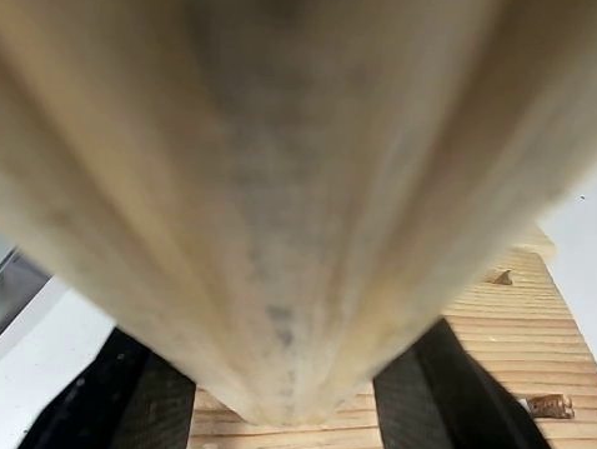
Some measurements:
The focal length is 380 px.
Q1. distance camera point (510, 357)
A1. 16.2 cm

Q2. Please report the distance between the lens and point (575, 423).
A2. 14.7 cm

Q3. How far from the camera would you say point (444, 116) is?
A3. 4.2 cm

Q4. Estimate the distance from the camera to point (56, 349).
A4. 18.7 cm

Q5. In terms of distance to the camera, which is greater: point (543, 289) or point (362, 141)?
A5. point (543, 289)

Q6. Is point (28, 323) out past 40 cm from the camera? Return a boolean.
A6. false

